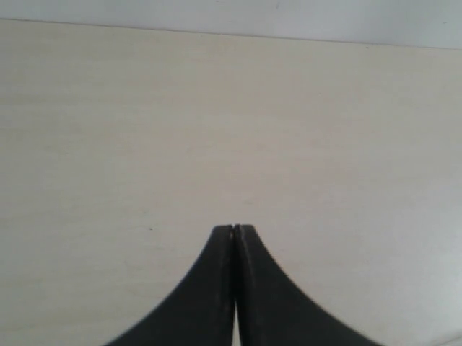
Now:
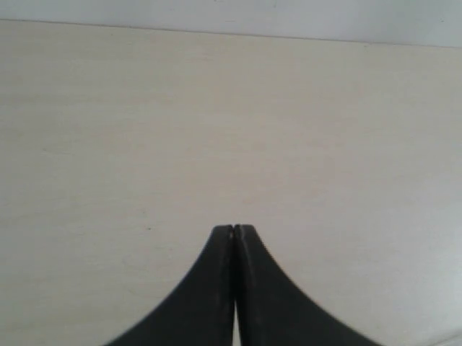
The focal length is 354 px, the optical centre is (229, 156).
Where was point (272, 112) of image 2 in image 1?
[273, 113]
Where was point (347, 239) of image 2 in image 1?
[348, 240]
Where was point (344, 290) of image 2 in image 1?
[345, 292]
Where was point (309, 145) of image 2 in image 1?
[310, 146]
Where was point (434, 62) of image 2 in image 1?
[436, 63]
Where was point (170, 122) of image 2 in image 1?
[171, 122]
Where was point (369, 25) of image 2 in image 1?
[370, 26]
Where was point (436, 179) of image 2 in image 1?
[438, 180]
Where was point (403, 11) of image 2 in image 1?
[404, 12]
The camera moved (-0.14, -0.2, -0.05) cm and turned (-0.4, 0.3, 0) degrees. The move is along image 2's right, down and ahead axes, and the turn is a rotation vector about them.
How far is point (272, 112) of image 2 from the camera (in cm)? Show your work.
In image 1: (273, 113)
Lens distortion: small
With the camera's turn undone = (273, 113) rotated by (0.4, -0.3, 0) degrees = (271, 111)
Shift in x = 271 − 272 = -1 px, too small to triangulate
Estimated depth ≈ 38.2 cm
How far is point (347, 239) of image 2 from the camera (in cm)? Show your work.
In image 1: (348, 240)
Lens distortion: small
With the camera's turn undone = (348, 240) rotated by (0.4, -0.3, 0) degrees = (346, 237)
Shift in y = 237 − 239 = -2 px, too small to triangulate
Estimated depth ≈ 32.5 cm
